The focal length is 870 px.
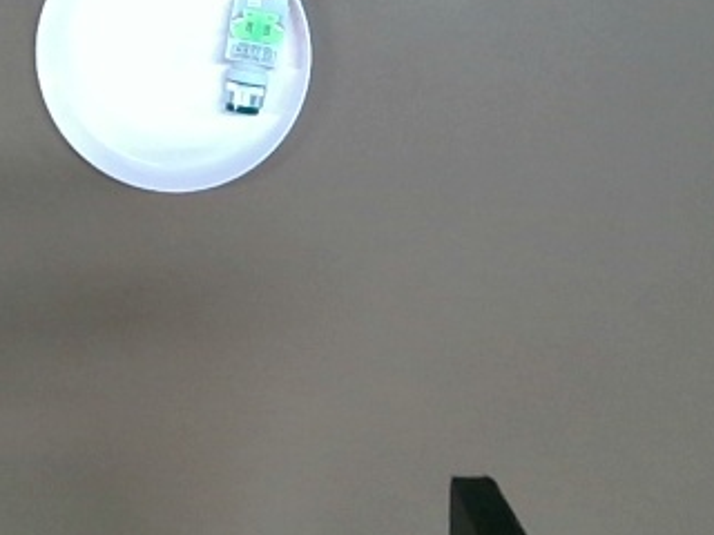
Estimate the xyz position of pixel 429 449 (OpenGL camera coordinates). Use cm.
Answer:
(5.2, -13.5, -67.7)

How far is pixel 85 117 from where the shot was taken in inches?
22.34

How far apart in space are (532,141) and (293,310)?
208 mm

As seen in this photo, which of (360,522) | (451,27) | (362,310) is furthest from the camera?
(360,522)

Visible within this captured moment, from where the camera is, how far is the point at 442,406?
669mm

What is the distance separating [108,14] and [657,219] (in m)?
0.415

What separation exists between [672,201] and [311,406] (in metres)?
0.301

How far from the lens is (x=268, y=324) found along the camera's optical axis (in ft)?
2.080

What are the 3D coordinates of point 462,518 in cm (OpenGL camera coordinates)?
(1.7, -4.1, -14.9)

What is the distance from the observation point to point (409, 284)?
63.9 centimetres

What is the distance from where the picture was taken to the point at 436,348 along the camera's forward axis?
0.656 m

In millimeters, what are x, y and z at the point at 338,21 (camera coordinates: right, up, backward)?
(-13, 169, -580)

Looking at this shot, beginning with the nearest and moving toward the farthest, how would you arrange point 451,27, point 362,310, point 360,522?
point 451,27 → point 362,310 → point 360,522

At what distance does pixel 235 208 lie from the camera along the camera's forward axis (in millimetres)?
607

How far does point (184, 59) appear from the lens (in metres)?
0.569

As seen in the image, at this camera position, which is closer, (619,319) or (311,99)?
(311,99)

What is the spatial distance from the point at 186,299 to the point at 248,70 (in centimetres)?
17.4

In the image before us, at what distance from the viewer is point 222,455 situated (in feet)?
2.158

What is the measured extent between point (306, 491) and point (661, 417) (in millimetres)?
273

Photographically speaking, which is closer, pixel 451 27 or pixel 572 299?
pixel 451 27

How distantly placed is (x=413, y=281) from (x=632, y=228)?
16.2 cm

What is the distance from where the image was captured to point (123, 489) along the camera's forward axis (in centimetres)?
65.6

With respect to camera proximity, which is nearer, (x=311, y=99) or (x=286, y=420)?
(x=311, y=99)
